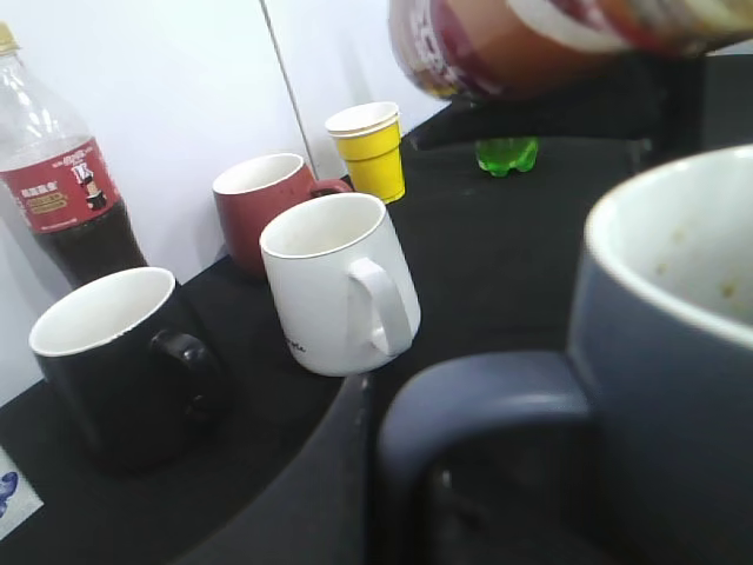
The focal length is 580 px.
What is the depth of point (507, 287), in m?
0.392
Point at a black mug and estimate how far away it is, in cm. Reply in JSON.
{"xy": [112, 359], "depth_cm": 29.9}
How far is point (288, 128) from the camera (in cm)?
60.2
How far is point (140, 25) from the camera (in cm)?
47.1
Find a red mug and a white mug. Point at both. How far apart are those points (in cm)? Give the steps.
Red mug: at (265, 206), depth ~ 45.4 cm
White mug: at (335, 283), depth ~ 32.8 cm
Offset in the image plane ~ 8.5 cm
Depth offset = 45.4 - 32.8 = 12.6 cm
Distance = sqrt(offset in the image plane**2 + depth offset**2) = sqrt(8.5**2 + 12.6**2) = 15.2 cm
